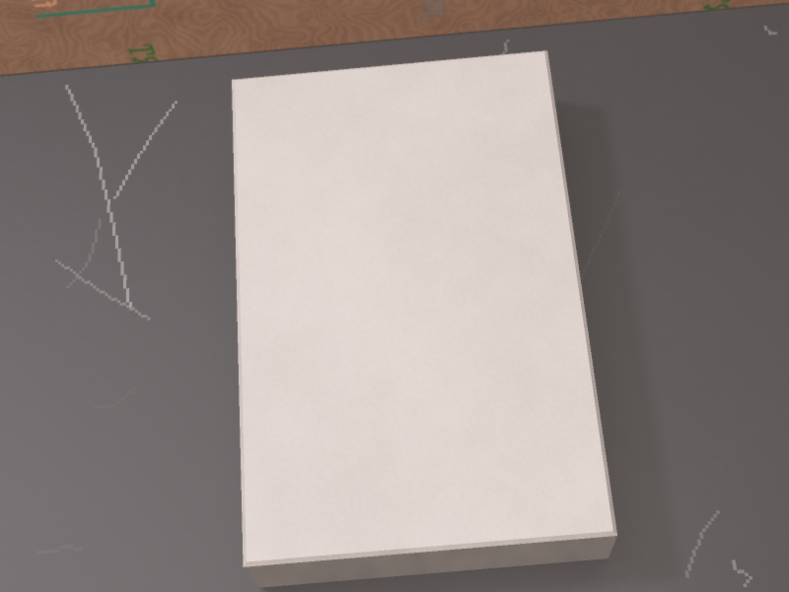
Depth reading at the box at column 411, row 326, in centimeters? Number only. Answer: 27.3
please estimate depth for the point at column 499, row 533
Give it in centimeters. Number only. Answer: 25.4
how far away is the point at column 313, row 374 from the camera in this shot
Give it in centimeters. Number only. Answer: 27.0
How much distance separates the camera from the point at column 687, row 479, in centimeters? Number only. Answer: 27.8
